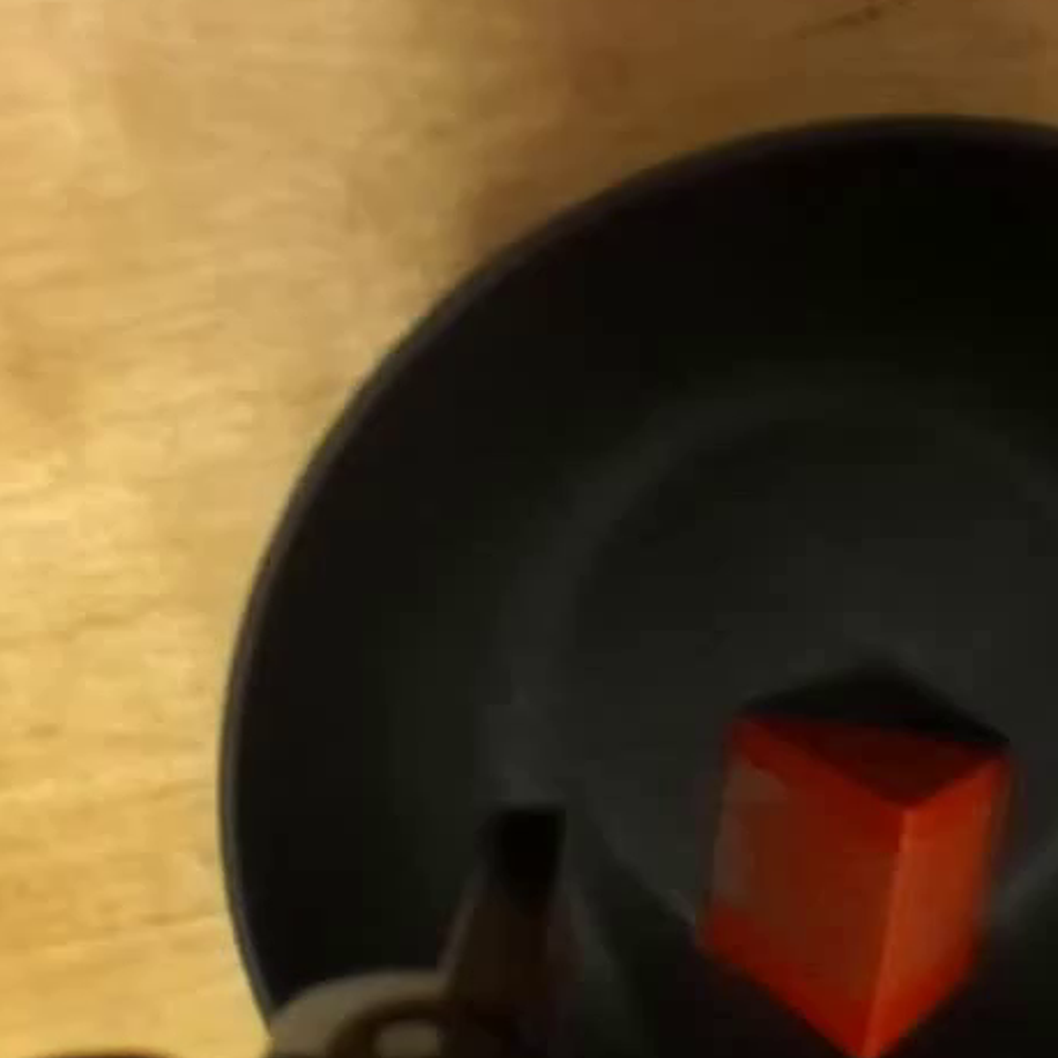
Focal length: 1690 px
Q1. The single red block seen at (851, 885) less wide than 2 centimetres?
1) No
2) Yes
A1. 1

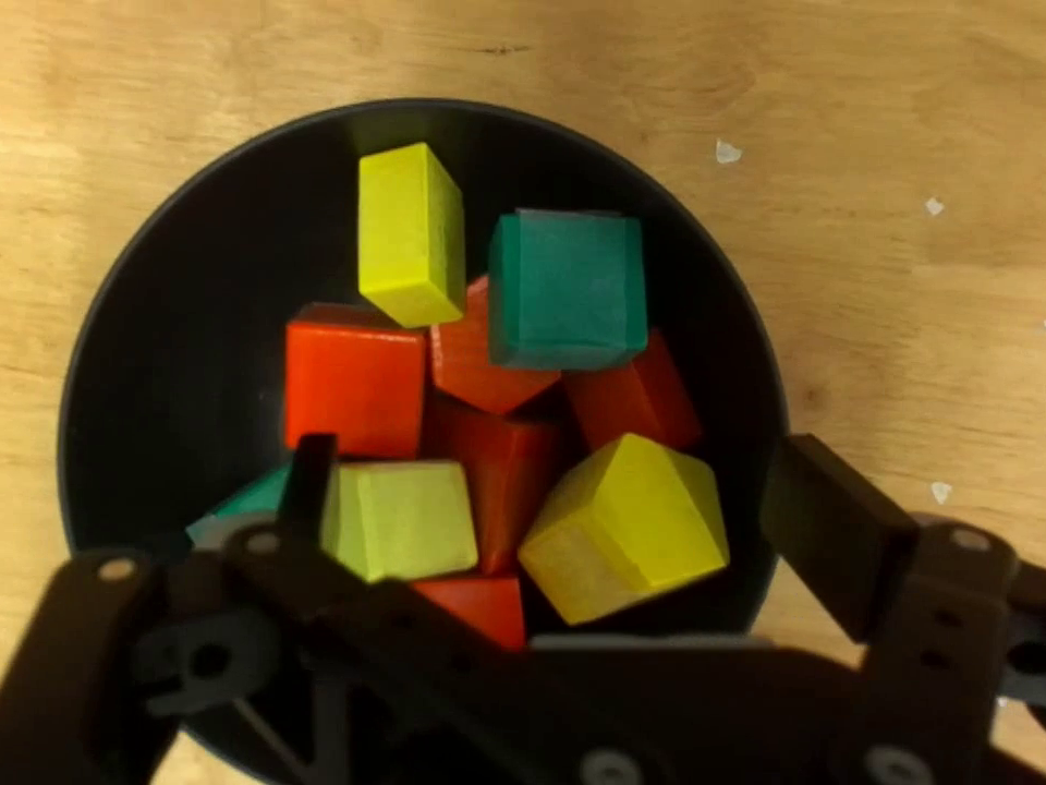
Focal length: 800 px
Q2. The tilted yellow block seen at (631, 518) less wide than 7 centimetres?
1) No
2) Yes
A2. 2

